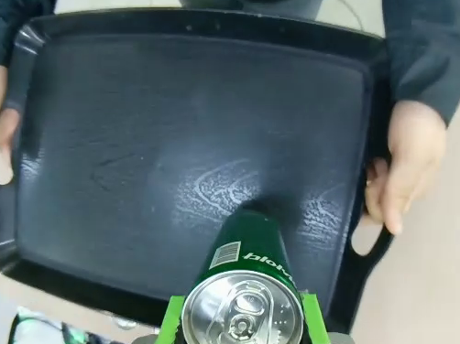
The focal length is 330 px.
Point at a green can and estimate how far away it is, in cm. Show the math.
Position in the image: (243, 312)
Edges: (201, 272), (303, 323)
Span in the image = sqrt((303 - 201)^2 + (323 - 272)^2) = 114 px
Real span ≈ 4.2 cm
Depth = focal length * real span / span in the image = 330 * 4.2 / 114 = 12.2 cm
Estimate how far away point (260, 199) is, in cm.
29.9
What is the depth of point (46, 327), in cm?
75.9
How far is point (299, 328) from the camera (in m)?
0.117
